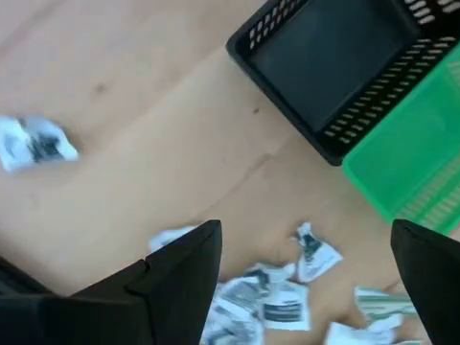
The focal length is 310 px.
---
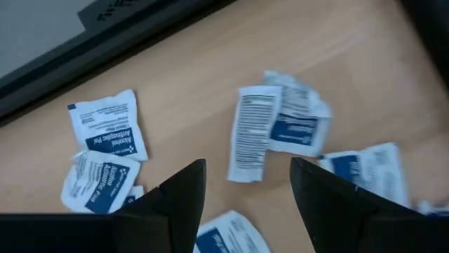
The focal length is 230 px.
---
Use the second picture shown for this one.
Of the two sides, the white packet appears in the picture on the left.
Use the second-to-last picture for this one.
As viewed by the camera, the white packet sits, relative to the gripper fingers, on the left.
